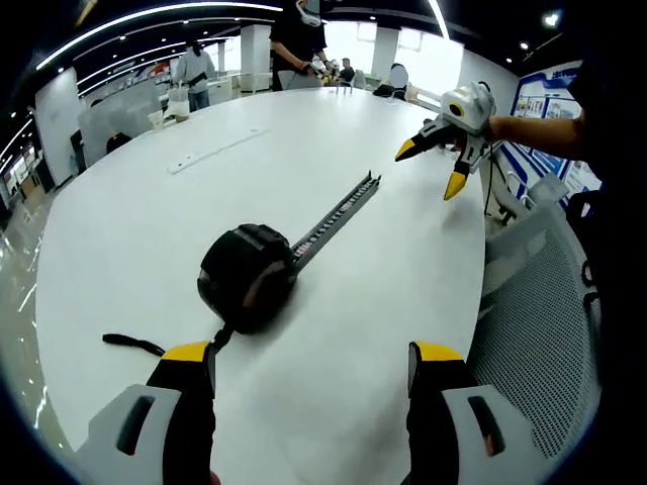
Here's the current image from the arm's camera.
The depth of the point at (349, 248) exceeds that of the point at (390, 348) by 8.1 cm.
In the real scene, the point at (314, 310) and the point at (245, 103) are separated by 107.7 cm, point to point.
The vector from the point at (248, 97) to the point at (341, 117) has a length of 68.7 cm.
